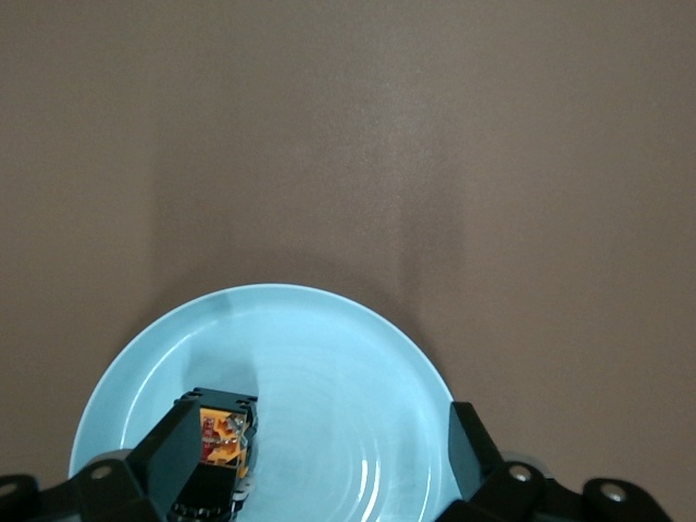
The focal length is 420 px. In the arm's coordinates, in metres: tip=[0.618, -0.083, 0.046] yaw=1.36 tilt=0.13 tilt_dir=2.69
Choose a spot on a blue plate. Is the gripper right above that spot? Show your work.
Blue plate: pixel (325, 370)
Spot straight below the gripper: (328, 395)
Error right in the picture ≈ -0.002 m
Error up in the picture ≈ 0.012 m
Picture right, in the arm's axes = (cos(yaw), sin(yaw)) = (cos(1.36), sin(1.36)) = (0.209, 0.978)
Picture up, in the arm's axes = (-sin(yaw), cos(yaw)) = (-0.978, 0.209)
Move = error right * picture right + error up * picture up = -0.002 * (0.209, 0.978) + 0.012 * (-0.978, 0.209) = (-0.012, 0.001) m
Goal = tip + move = (0.618, -0.083) + (-0.012, 0.001) = (0.606, -0.082) m
Length of the move = sqrt((-0.012)^2 + 0.001^2) = 0.012 m
Lined up (within 0.02 m)? 0.012 < 0.02, so yes
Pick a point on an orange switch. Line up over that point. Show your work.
Orange switch: pixel (223, 435)
Spot straight below the gripper: (328, 395)
Error right in the picture ≈ -0.046 m
Error up in the picture ≈ -0.011 m
Picture right, in the arm's axes = (cos(yaw), sin(yaw)) = (cos(1.36), sin(1.36)) = (0.209, 0.978)
Picture up, in the arm's axes = (-sin(yaw), cos(yaw)) = (-0.978, 0.209)
Move = error right * picture right + error up * picture up = -0.046 * (0.209, 0.978) + (-0.011) * (-0.978, 0.209) = (0.001, -0.047) m
Goal = tip + move = (0.618, -0.083) + (0.001, -0.047) = (0.619, -0.130) m
Length of the move = sqrt(0.001^2 + (-0.047)^2) = 0.047 m
Already lined up (within 0.02 m)? 0.047 >= 0.02, so no
